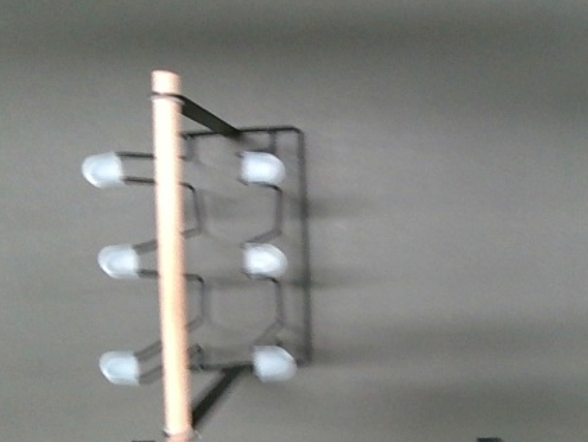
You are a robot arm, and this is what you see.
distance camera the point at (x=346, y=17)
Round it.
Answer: 52 cm
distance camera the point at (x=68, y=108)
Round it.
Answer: 55 cm
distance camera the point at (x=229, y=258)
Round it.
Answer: 53 cm
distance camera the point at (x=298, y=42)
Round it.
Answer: 53 cm
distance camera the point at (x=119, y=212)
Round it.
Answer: 55 cm
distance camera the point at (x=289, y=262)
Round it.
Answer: 52 cm
